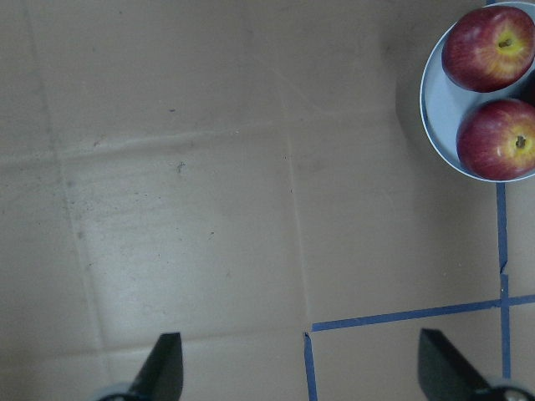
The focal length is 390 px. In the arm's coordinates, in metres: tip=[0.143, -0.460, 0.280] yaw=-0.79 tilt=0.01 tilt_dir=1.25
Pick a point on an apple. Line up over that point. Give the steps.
Apple: at (496, 131)
Going straight down, the gripper lands at: (281, 230)
Gap right in the image ≈ 0.202 m
Gap up in the image ≈ 0.101 m
Image right, in the arm's axes = (cos(yaw), sin(yaw)) = (cos(-0.79), sin(-0.79)) = (0.704, -0.710)
Image up, in the arm's axes = (-sin(yaw), cos(yaw)) = (0.710, 0.704)
Move = gap right · image right + gap up · image up = 0.202 · (0.704, -0.710) + 0.101 · (0.710, 0.704) = (0.214, -0.072) m
Target = tip + move = (0.143, -0.460) + (0.214, -0.072) = (0.357, -0.532) m
Distance to move = √(0.214² + (-0.072)²) = 0.226 m
Already lined up (within 0.02 m)? 0.226 ≥ 0.02, so no
